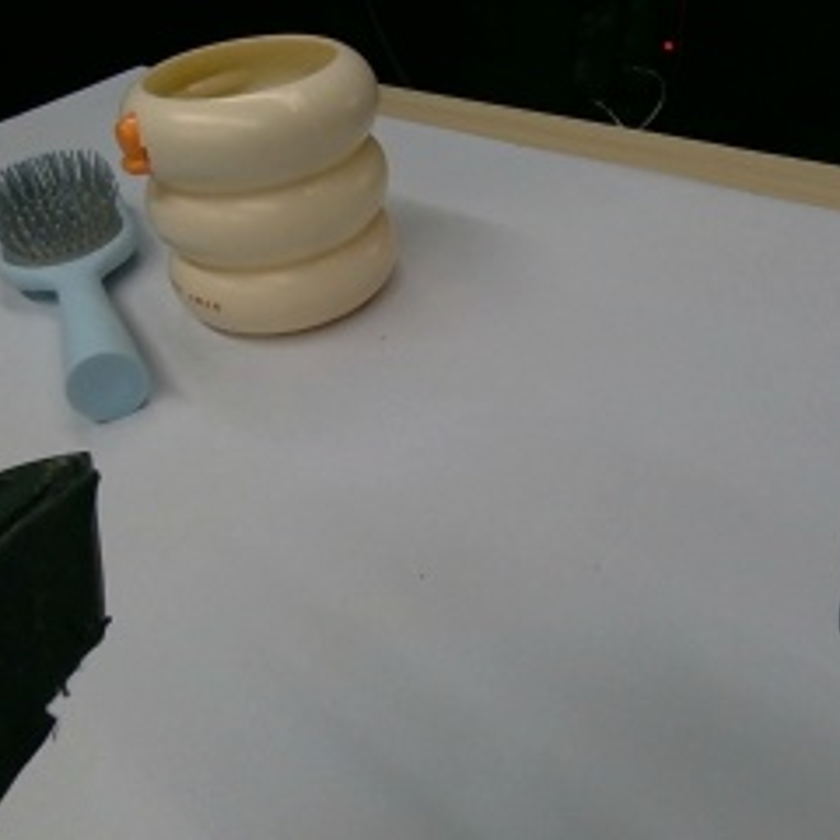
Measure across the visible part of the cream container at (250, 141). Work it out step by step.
True size ≈ 9.5 cm
Edge pixels: (146, 200), (386, 169)
Size in the image = √((386 − 146)² + (200 − 169)²) = 242 px
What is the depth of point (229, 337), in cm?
33.2
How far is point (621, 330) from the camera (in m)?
0.303
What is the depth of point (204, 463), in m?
0.273
